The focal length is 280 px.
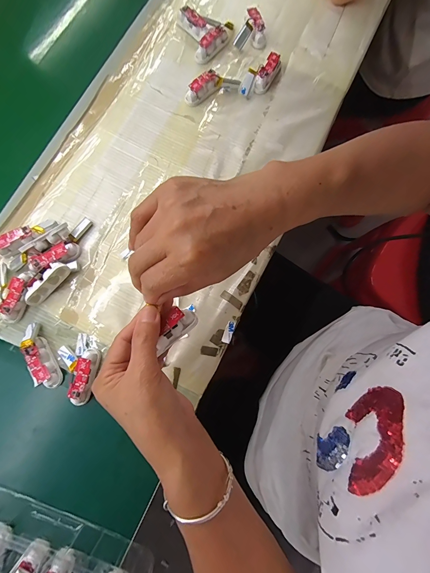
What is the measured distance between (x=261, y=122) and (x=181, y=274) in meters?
0.317

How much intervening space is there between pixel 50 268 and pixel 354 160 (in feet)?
1.111

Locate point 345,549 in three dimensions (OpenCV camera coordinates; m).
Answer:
(0.098, 0.199, 0.214)

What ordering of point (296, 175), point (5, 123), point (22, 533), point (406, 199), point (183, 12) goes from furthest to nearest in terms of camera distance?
point (5, 123) > point (183, 12) > point (22, 533) > point (406, 199) > point (296, 175)

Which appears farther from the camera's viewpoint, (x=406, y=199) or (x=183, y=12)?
(x=183, y=12)

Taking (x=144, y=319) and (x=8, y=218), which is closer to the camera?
(x=144, y=319)

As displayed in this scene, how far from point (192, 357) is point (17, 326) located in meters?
0.216

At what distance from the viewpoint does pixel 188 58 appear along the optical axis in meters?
0.423

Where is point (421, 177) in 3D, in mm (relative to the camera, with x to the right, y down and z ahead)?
(184, -98, 253)

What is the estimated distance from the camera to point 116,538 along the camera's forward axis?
29.6 cm

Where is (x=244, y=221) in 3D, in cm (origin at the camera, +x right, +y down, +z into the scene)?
(2.1, -4.7, 20.3)

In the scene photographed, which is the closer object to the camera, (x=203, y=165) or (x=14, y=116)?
(x=203, y=165)

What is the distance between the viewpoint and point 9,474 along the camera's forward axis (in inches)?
12.29

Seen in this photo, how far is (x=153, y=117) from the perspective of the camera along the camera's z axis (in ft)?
1.323

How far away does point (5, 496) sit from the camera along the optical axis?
303mm

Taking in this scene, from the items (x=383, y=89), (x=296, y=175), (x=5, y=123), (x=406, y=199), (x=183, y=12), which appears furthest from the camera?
(x=383, y=89)

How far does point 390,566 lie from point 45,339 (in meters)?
0.375

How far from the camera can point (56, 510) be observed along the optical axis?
0.995 feet

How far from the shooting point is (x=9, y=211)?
0.374 metres

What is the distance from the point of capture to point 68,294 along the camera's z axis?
35.3cm

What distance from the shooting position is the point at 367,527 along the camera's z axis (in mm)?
207

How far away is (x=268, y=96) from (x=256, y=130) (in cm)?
6.2

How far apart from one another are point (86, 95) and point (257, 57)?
261mm
